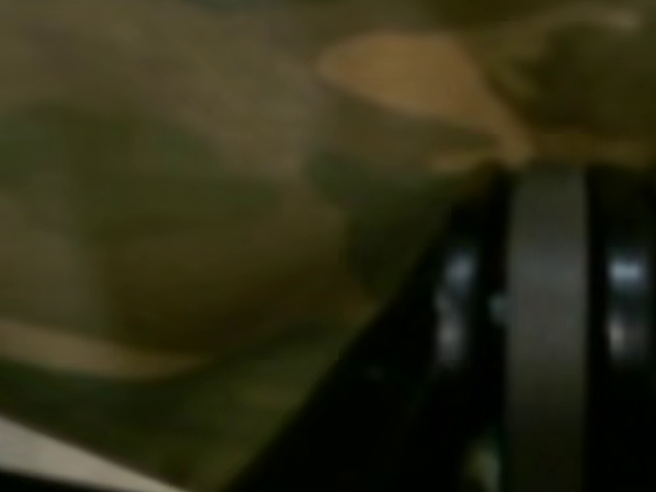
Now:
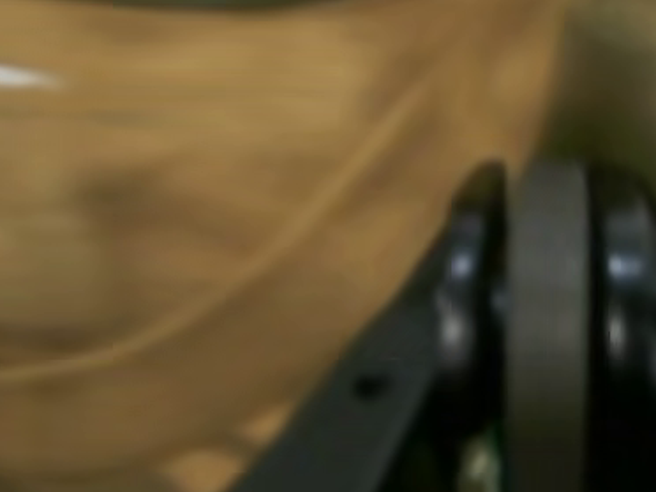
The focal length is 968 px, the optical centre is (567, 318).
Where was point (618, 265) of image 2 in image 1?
on the gripper
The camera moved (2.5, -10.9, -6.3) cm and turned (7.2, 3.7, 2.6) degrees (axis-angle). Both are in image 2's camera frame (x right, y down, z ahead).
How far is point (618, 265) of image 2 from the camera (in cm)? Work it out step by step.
Match in image 1: it moves with the camera, so can't triangulate
Depth ≈ 9.6 cm
